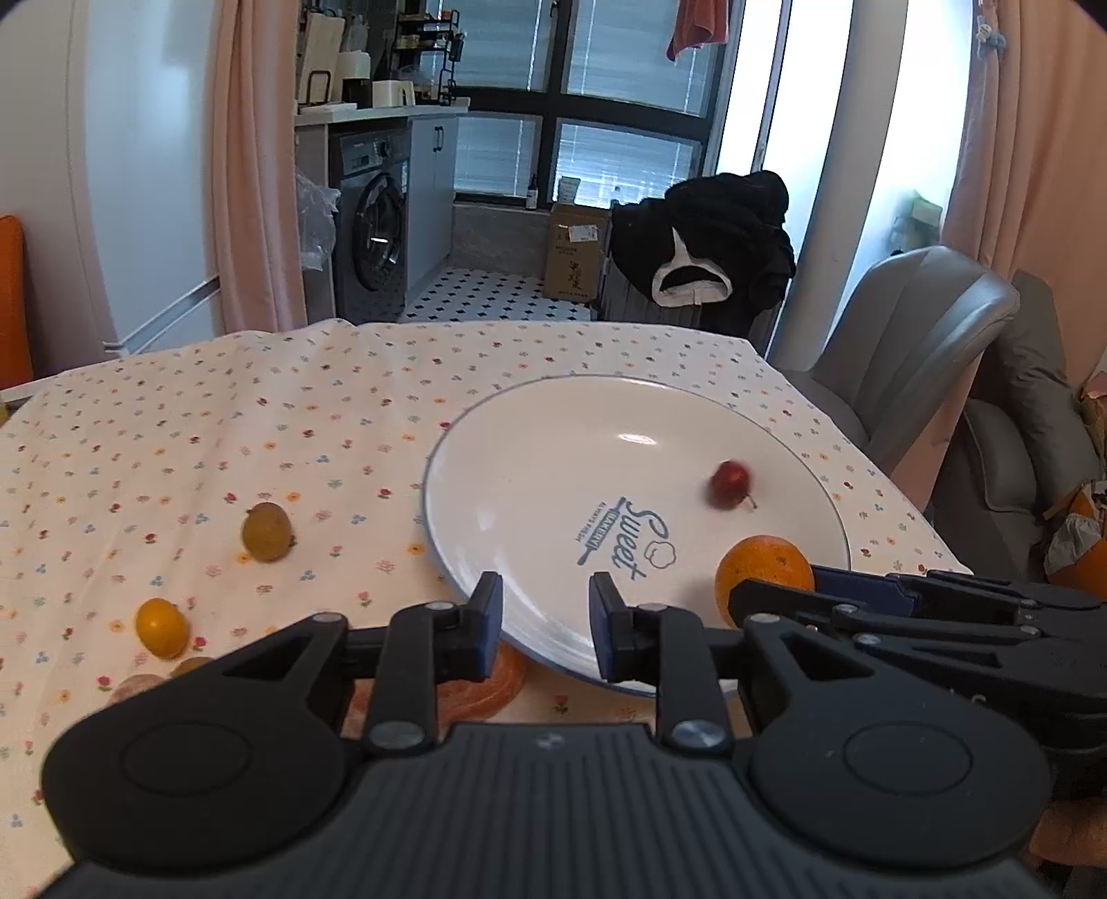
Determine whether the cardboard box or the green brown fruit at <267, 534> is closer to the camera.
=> The green brown fruit.
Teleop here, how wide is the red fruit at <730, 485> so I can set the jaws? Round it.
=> Something like 1 in.
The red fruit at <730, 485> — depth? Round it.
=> About 11 in from the camera.
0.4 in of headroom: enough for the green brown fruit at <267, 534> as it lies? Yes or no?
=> no
